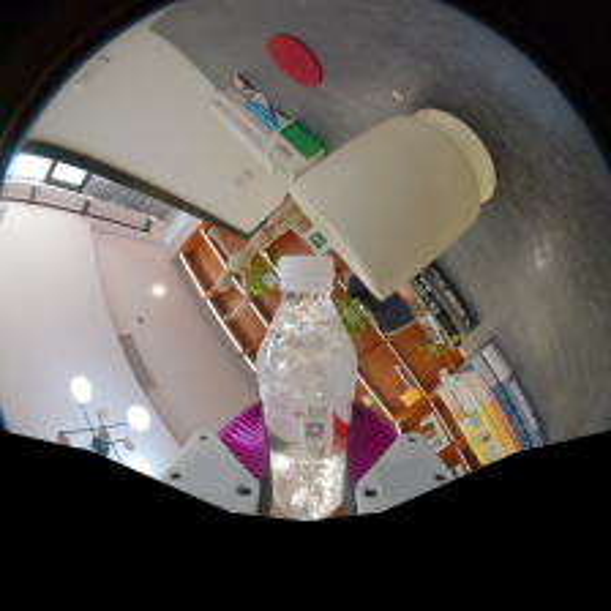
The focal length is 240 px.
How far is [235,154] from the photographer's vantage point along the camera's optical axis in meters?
0.78

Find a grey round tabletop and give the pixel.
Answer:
(410, 69)

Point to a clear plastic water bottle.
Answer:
(304, 383)

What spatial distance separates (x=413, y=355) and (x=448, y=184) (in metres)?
2.56

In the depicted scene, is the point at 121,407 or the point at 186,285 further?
the point at 186,285

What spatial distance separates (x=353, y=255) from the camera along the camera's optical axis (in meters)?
0.10

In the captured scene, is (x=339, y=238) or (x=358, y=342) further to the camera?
(x=358, y=342)

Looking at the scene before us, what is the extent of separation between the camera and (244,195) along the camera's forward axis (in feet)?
3.42

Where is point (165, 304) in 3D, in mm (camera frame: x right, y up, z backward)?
(-1474, 6, -2179)

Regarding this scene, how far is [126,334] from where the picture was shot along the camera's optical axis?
5.000ft

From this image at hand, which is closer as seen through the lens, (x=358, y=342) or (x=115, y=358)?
(x=115, y=358)

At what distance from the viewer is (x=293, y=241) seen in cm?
250.2

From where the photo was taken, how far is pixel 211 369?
218.2 centimetres

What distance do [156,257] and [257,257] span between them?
52.41 inches

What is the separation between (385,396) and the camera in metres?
2.40

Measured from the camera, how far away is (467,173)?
0.285 ft

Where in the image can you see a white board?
(151, 124)

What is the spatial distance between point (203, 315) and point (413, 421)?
8.909 feet

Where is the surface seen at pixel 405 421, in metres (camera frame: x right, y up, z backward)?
(1.094, -1.296, -2.258)

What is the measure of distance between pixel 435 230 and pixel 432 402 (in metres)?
2.60

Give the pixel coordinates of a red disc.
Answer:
[295,58]

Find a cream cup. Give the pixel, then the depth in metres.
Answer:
[399,197], 0.092 metres
